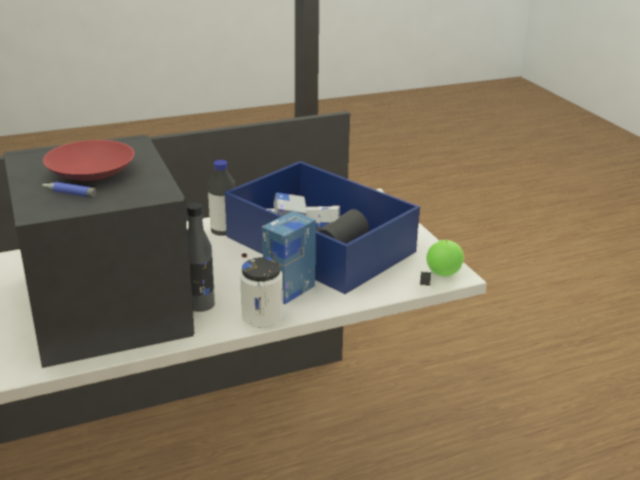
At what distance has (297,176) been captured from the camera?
211.5 centimetres

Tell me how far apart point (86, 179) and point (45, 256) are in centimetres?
17.4

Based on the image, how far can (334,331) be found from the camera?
8.974 feet

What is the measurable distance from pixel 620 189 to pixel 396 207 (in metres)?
2.50

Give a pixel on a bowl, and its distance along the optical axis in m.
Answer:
(89, 159), 1.637 m

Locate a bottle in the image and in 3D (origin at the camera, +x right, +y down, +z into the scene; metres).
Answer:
[200, 260], at (-0.240, 0.041, 1.654)

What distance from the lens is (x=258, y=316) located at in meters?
1.64

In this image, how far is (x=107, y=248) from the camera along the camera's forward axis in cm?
147.7

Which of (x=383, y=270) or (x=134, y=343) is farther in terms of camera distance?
(x=383, y=270)

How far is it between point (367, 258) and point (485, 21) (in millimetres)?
3997

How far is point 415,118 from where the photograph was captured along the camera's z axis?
4913mm

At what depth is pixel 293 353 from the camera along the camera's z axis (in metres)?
2.71

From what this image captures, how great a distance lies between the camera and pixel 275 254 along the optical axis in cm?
169.8

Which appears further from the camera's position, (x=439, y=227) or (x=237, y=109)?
(x=237, y=109)

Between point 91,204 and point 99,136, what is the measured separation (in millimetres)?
3264

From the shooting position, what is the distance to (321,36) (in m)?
5.01

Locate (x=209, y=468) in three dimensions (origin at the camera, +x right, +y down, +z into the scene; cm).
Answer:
(-31.5, 65.2, 235.1)

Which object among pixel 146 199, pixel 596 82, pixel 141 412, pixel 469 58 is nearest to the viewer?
pixel 146 199

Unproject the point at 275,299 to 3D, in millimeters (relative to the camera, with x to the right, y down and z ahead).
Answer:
(-88, 118, 1638)
